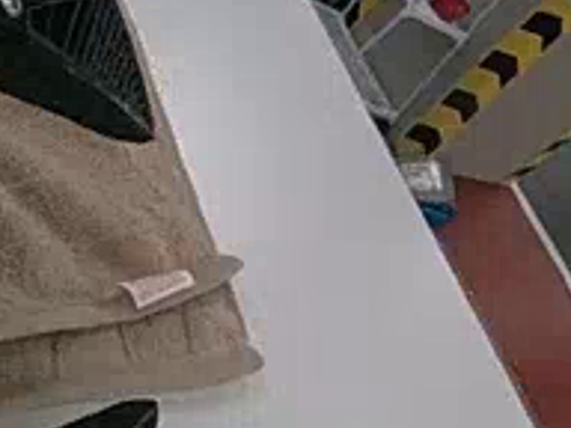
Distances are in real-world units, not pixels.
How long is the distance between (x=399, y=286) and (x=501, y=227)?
246.5 centimetres

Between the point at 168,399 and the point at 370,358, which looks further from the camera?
the point at 370,358

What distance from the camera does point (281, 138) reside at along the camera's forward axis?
0.442 m

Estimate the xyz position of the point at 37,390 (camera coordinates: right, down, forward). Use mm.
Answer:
(-93, 68, 259)

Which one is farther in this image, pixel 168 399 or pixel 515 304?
pixel 515 304

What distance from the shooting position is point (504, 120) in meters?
2.375

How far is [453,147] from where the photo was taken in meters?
2.426

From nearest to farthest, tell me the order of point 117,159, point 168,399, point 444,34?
point 168,399
point 117,159
point 444,34

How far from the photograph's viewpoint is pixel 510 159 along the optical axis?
105.26 inches

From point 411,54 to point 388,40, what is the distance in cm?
15.0

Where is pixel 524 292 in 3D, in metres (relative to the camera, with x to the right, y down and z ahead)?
(0.971, 0.317, 2.497)

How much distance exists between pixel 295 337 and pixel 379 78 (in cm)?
227.4

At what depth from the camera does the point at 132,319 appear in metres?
0.291

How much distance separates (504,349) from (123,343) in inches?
81.58

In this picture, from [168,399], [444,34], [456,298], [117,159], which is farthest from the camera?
[444,34]

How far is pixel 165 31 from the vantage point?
0.437m

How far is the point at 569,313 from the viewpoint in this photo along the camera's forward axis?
2.651 meters

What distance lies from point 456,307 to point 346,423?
155 mm

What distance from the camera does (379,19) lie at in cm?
254.3

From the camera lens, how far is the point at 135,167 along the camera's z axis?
1.124 ft

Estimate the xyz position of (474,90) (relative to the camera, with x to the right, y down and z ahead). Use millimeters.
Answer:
(657, -431, 2210)

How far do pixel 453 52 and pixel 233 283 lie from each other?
2.039 meters
